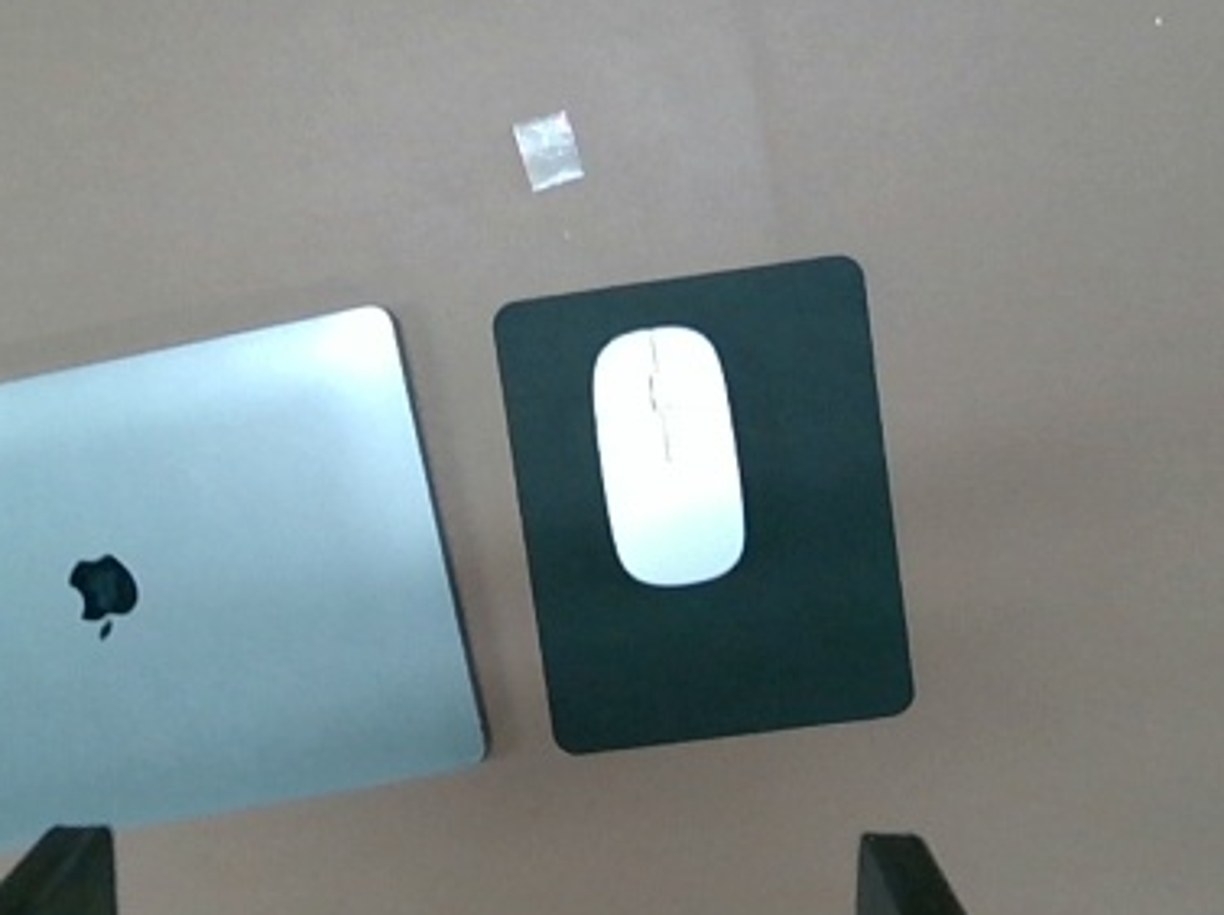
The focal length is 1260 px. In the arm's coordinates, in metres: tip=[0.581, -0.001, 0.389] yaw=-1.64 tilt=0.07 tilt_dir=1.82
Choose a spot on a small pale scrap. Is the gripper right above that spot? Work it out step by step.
Small pale scrap: pixel (547, 144)
Where the gripper would land: (601, 431)
Offset right in the image ≈ -0.022 m
Offset up in the image ≈ 0.126 m
Image right, in the arm's axes = (cos(yaw), sin(yaw)) = (cos(-1.64), sin(-1.64)) = (-0.069, -0.998)
Image up, in the arm's axes = (-sin(yaw), cos(yaw)) = (0.998, -0.069)
Move = offset right * image right + offset up * image up = -0.022 * (-0.069, -0.998) + 0.126 * (0.998, -0.069) = (0.127, 0.013) m
Target = tip + move = (0.581, -0.001) + (0.127, 0.013) = (0.708, 0.012) m
Distance to move = sqrt(0.127^2 + 0.013^2) = 0.128 m
Lined up (within 0.02 m)? 0.128 >= 0.02, so no
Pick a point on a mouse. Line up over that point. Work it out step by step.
Mouse: pixel (663, 403)
Where the gripper would land: (601, 431)
Offset right in the image ≈ 0.027 m
Offset up in the image ≈ 0.012 m
Image right, in the arm's axes = (cos(yaw), sin(yaw)) = (cos(-1.64), sin(-1.64)) = (-0.069, -0.998)
Image up, in the arm's axes = (-sin(yaw), cos(yaw)) = (0.998, -0.069)
Move = offset right * image right + offset up * image up = 0.027 * (-0.069, -0.998) + 0.012 * (0.998, -0.069) = (0.010, -0.028) m
Target = tip + move = (0.581, -0.001) + (0.010, -0.028) = (0.591, -0.029) m
Distance to move = sqrt(0.010^2 + (-0.028)^2) = 0.030 m
Lined up already (within 0.02 m)? 0.030 >= 0.02, so no
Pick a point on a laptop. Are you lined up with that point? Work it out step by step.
Laptop: pixel (121, 592)
Where the gripper would land: (601, 431)
Offset right in the image ≈ -0.218 m
Offset up in the image ≈ -0.069 m
Image right, in the arm's axes = (cos(yaw), sin(yaw)) = (cos(-1.64), sin(-1.64)) = (-0.069, -0.998)
Image up, in the arm's axes = (-sin(yaw), cos(yaw)) = (0.998, -0.069)
Move = offset right * image right + offset up * image up = -0.218 * (-0.069, -0.998) + (-0.069) * (0.998, -0.069) = (-0.054, 0.222) m
Target = tip + move = (0.581, -0.001) + (-0.054, 0.222) = (0.527, 0.221) m
Distance to move = sqrt((-0.054)^2 + 0.222^2) = 0.228 m
Lined up (within 0.02 m)? 0.228 >= 0.02, so no
